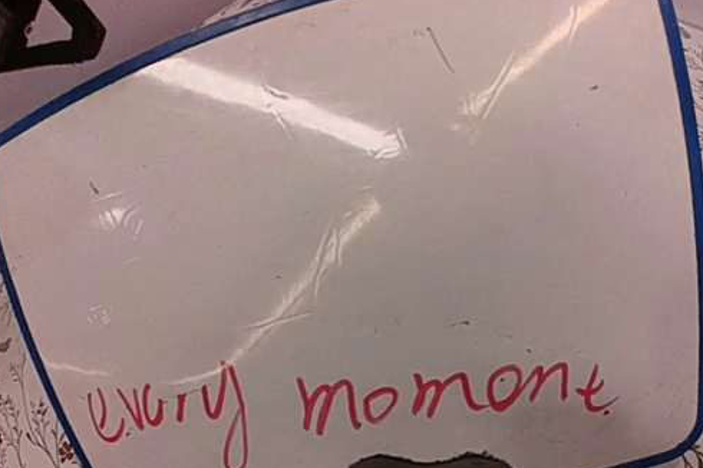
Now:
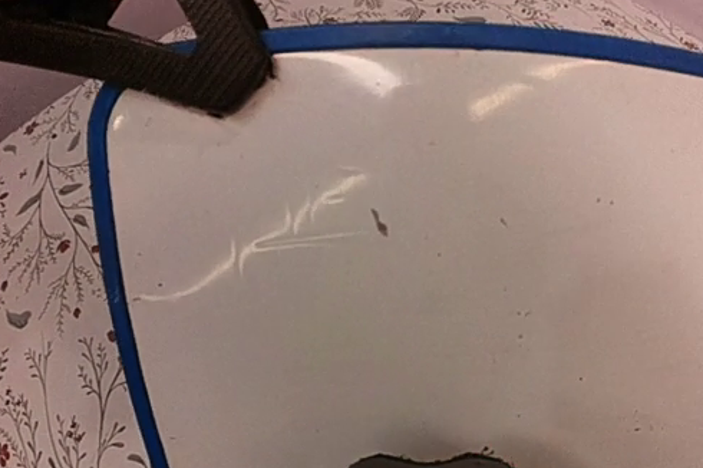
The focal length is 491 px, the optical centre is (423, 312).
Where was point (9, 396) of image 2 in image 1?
[0, 400]
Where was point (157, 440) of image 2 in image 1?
[38, 345]
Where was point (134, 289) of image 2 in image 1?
[11, 253]
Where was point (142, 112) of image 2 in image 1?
out of view
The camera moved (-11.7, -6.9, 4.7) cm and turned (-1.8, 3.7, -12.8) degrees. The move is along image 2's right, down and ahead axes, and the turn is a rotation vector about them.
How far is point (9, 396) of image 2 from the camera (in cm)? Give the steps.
Same point in image 1: (0, 400)
Lens distortion: too large to triangulate
Depth ≈ 22.1 cm
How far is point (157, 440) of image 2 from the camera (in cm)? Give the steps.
Same point in image 1: (38, 345)
Lens distortion: too large to triangulate
Depth ≈ 12.4 cm
